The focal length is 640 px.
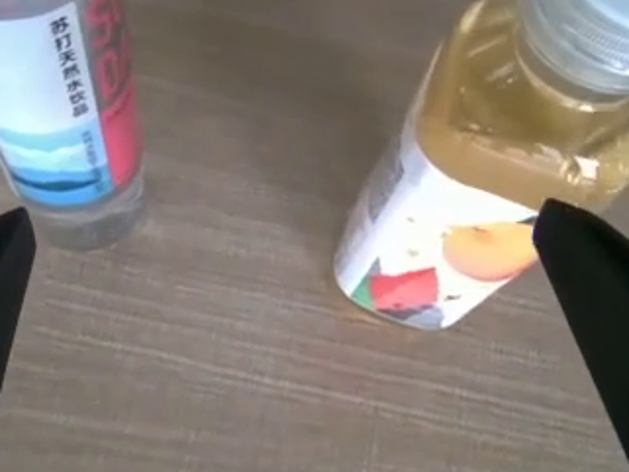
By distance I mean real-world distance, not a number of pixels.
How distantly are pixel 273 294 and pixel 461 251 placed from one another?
10.6 centimetres

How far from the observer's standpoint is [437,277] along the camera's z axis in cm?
25.5

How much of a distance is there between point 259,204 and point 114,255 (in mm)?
76

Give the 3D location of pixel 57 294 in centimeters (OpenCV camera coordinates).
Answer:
(-12.1, 2.8, 28.7)

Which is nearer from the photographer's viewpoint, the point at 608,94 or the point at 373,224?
the point at 608,94

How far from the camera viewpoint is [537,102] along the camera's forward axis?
0.601ft

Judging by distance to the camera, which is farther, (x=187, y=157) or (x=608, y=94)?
(x=187, y=157)

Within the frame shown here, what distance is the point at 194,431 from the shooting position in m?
0.279

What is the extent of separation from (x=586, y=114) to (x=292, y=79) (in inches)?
7.81

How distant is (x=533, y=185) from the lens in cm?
19.5

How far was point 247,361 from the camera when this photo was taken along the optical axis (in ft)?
0.965

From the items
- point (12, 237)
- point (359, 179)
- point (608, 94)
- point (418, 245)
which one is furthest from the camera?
point (359, 179)

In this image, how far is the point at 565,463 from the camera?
304 millimetres

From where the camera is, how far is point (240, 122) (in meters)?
0.337

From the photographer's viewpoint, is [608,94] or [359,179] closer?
[608,94]

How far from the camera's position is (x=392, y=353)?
30.7 cm

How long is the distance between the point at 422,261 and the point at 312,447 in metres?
0.102

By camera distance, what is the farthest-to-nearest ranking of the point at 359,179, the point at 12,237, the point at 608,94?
the point at 359,179
the point at 608,94
the point at 12,237

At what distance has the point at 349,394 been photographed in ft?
0.975

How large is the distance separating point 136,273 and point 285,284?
2.83 inches

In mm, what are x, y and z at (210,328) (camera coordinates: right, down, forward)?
(-49, 43, 296)

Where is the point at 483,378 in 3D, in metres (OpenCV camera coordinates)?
(0.078, 0.068, 0.312)
